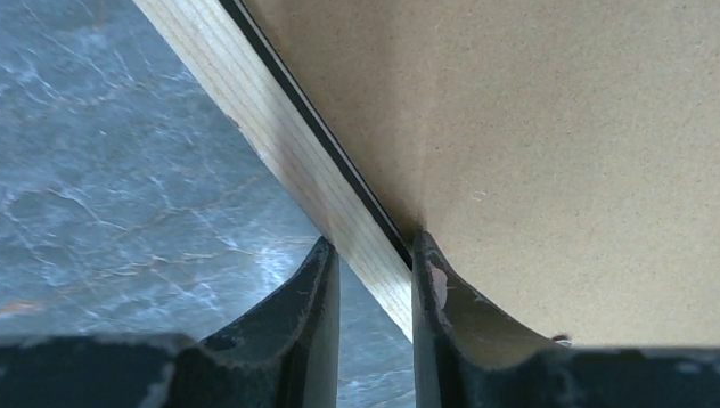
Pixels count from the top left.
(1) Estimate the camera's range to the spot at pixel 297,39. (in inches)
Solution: 5
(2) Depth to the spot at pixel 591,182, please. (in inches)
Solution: 6
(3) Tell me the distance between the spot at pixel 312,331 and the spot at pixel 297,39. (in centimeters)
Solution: 7
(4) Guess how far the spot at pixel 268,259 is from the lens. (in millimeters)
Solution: 167
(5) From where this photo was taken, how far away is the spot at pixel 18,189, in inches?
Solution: 6
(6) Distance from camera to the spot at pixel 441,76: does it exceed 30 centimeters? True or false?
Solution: false
